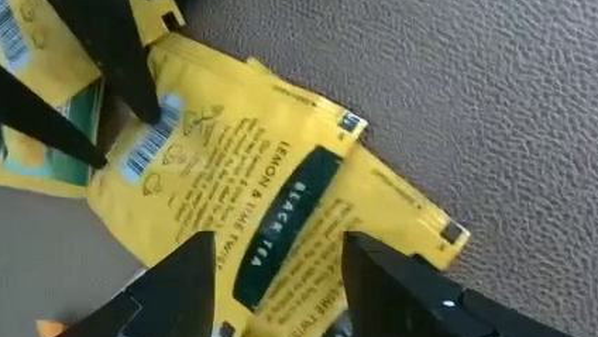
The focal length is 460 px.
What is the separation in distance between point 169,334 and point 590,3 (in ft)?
0.358

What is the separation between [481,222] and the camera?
0.373 feet

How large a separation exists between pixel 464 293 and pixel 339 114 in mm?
56

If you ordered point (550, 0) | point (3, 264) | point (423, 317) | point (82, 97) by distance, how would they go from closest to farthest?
1. point (423, 317)
2. point (550, 0)
3. point (82, 97)
4. point (3, 264)

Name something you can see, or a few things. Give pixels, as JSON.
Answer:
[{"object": "dark band", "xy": [281, 215]}]

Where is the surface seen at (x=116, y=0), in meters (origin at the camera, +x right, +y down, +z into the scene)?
(-0.046, -0.043, 0.113)

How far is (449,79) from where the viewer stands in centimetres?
11.7

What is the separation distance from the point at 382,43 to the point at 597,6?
4.5cm

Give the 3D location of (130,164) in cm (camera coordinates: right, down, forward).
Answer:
(-5.3, -0.1, 14.0)

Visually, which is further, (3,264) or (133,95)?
(3,264)

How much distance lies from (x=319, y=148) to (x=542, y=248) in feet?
0.181

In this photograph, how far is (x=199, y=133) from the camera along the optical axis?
0.130m

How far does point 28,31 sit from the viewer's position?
0.151 meters

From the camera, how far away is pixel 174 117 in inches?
5.31

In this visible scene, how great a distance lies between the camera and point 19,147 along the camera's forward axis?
162 mm

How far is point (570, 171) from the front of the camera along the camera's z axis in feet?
0.354

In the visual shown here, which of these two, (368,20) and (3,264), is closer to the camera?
(368,20)

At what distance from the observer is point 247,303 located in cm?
11.9
